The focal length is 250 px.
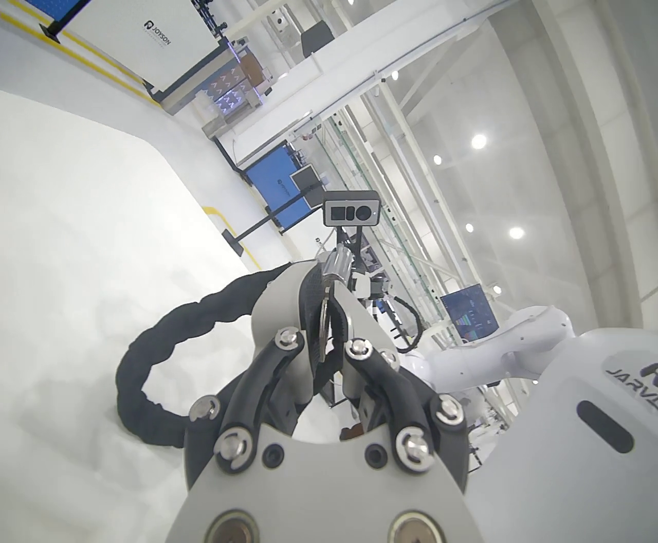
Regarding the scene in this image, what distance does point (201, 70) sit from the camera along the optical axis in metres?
2.643

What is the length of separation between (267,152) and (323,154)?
1.168 meters

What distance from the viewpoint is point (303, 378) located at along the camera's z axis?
0.307 feet

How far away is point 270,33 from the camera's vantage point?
12.420 feet

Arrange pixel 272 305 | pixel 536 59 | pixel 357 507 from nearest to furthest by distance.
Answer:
pixel 357 507 → pixel 272 305 → pixel 536 59

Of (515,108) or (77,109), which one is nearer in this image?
(77,109)

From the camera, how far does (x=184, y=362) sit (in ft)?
1.039

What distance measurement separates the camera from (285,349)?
3.39 inches

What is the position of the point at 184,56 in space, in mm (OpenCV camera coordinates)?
(-1470, -2374, 2408)

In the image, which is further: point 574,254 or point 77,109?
point 574,254

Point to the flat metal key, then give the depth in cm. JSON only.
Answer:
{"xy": [323, 331], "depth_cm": 12.2}

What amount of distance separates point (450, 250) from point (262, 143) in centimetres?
392.6

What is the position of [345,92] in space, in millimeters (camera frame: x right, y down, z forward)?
(315, -2805, 3542)

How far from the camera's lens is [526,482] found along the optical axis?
270 millimetres

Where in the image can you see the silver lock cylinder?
(336, 264)

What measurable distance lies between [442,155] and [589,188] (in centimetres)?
224.0

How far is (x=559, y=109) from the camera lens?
3047mm

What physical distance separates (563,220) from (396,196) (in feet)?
9.120

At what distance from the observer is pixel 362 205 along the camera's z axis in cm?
28.1
